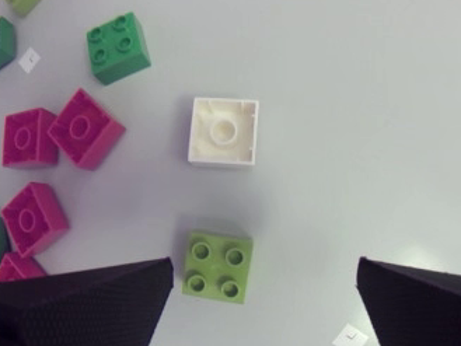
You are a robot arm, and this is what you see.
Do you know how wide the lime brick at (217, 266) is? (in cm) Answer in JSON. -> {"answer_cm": 3.0}
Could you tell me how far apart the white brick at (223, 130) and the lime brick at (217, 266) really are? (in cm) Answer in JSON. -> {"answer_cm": 6.5}
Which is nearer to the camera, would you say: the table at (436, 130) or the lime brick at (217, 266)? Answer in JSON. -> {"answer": "lime brick"}
